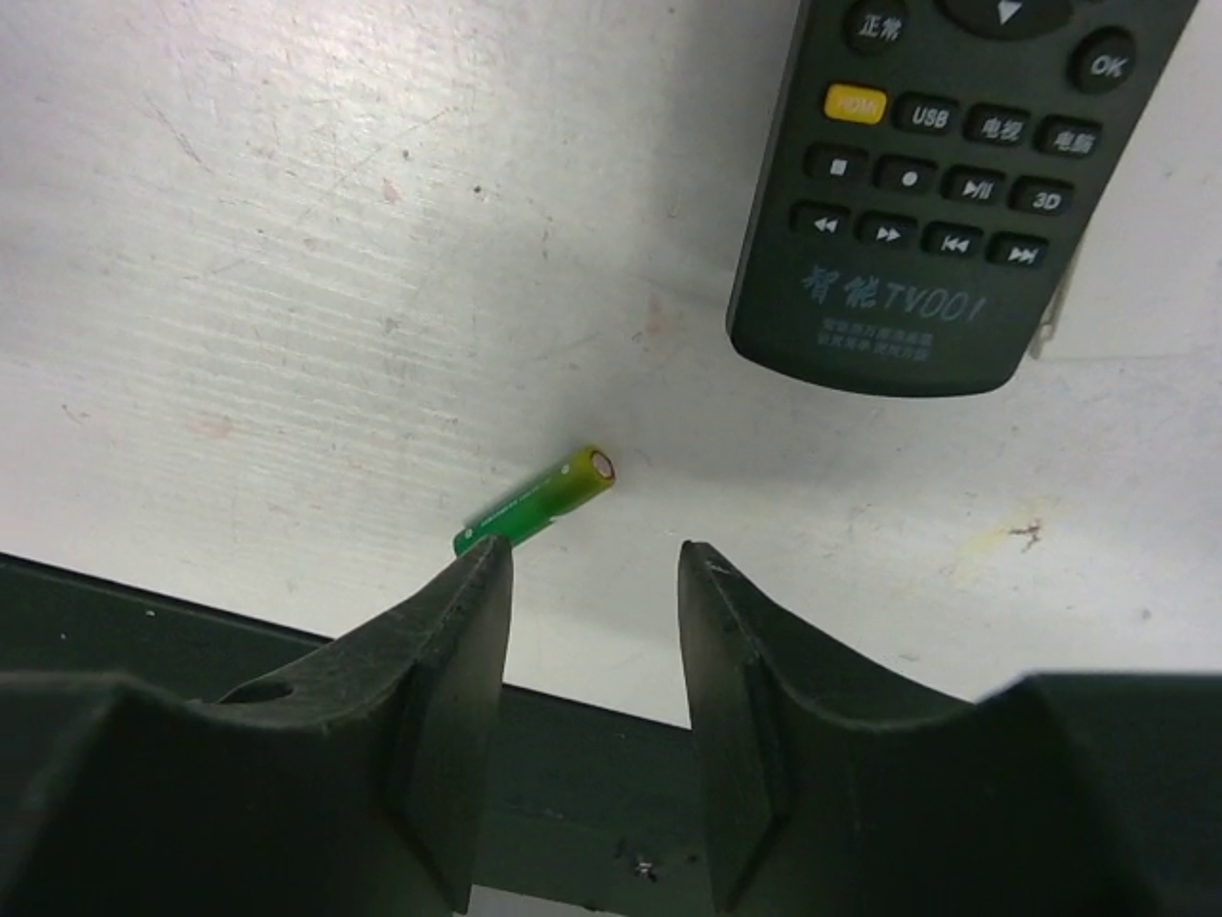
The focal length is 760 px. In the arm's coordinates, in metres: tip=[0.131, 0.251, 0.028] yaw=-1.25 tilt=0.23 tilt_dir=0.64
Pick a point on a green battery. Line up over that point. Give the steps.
Green battery: pixel (583, 476)
Spot straight below the gripper: (599, 487)
Error right in the image ≈ -0.004 m
Error up in the image ≈ 0.003 m
Image right, in the arm's axes = (cos(yaw), sin(yaw)) = (cos(-1.25), sin(-1.25)) = (0.315, -0.949)
Image up, in the arm's axes = (-sin(yaw), cos(yaw)) = (0.949, 0.315)
Move = error right * image right + error up * image up = -0.004 * (0.315, -0.949) + 0.003 * (0.949, 0.315) = (0.002, 0.005) m
New position = tip + move = (0.131, 0.251) + (0.002, 0.005) = (0.133, 0.256) m
Length of the move = sqrt(0.002^2 + 0.005^2) = 0.005 m
Lined up before the move (within 0.02 m)? 0.005 < 0.02, so yes
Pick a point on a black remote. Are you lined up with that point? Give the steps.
Black remote: pixel (948, 142)
Spot straight below the gripper: (599, 487)
Error right in the image ≈ 0.047 m
Error up in the image ≈ 0.079 m
Image right, in the arm's axes = (cos(yaw), sin(yaw)) = (cos(-1.25), sin(-1.25)) = (0.315, -0.949)
Image up, in the arm's axes = (-sin(yaw), cos(yaw)) = (0.949, 0.315)
Move = error right * image right + error up * image up = 0.047 * (0.315, -0.949) + 0.079 * (0.949, 0.315) = (0.090, -0.020) m
New position = tip + move = (0.131, 0.251) + (0.090, -0.020) = (0.221, 0.231) m
Length of the move = sqrt(0.090^2 + (-0.020)^2) = 0.092 m
Lined up (within 0.02 m)? 0.092 >= 0.02, so no
